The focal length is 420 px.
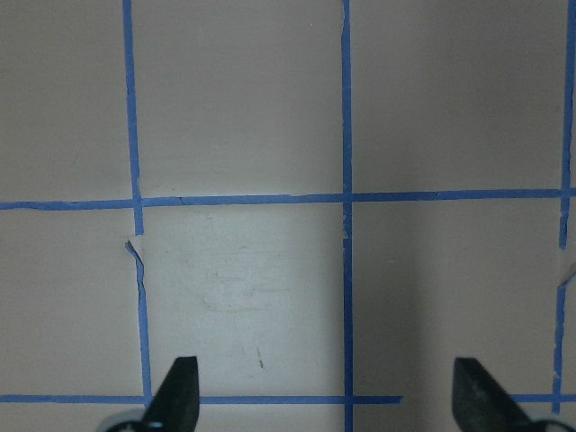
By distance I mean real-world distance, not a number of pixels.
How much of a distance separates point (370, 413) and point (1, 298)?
0.463m

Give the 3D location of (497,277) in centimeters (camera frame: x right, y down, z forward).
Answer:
(23.4, 7.1, 47.4)

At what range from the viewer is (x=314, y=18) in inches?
17.87

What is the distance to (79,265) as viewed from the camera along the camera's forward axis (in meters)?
0.491

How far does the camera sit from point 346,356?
0.489 meters

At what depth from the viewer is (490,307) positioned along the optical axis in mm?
478

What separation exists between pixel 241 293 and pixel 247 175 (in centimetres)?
13.9

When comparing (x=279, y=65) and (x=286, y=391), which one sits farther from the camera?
(x=286, y=391)

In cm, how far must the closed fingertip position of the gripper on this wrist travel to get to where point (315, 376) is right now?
35.9

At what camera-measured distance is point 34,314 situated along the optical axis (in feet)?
1.636

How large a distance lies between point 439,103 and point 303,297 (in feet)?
0.874

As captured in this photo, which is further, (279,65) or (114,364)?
(114,364)

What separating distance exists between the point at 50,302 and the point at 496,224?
20.78 inches

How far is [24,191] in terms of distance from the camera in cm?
48.5

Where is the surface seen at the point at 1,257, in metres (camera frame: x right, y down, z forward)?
(-0.346, 0.051, 0.493)

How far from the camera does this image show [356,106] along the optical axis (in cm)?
46.1

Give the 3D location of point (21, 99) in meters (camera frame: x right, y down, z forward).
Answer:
(-0.310, -0.133, 0.474)

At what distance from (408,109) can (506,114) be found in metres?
0.107

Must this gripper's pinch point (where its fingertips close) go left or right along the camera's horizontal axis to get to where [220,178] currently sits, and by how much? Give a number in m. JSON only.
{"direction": "left", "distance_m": 0.093}

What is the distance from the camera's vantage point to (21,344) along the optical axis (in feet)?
1.651

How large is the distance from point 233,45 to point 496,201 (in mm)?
340

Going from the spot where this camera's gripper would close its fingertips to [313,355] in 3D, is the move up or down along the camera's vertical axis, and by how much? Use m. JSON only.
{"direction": "down", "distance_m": 0.106}

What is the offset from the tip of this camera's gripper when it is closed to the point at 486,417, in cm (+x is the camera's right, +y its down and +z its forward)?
(4.5, 0.0, -4.0)

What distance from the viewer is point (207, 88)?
465 mm
